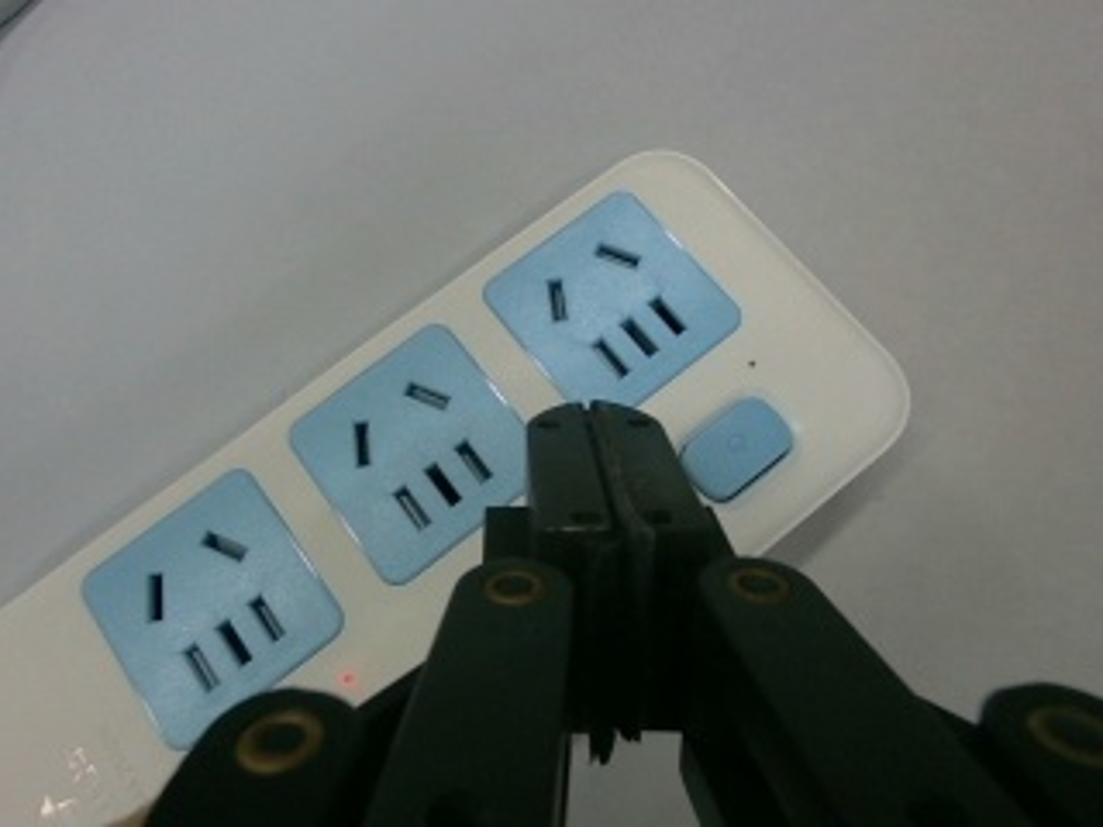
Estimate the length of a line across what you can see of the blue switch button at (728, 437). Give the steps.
Physical size: about 1.3 cm
Edge pixels: (712, 417), (759, 476)
Size in pixels = sqrt((759 - 712)^2 + (476 - 417)^2) = 75 px
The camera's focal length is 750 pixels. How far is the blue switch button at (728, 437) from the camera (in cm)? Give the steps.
Distance from the camera = focal length * physical size / size in pixels = 750 * 1.3 / 75 = 13.0 cm
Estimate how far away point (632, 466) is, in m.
0.087
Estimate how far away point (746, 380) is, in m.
0.130
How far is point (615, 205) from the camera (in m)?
0.140
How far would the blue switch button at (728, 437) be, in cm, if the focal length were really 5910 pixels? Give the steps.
Distance from the camera = focal length * physical size / size in pixels = 5910 * 1.3 / 75 = 102.4 cm
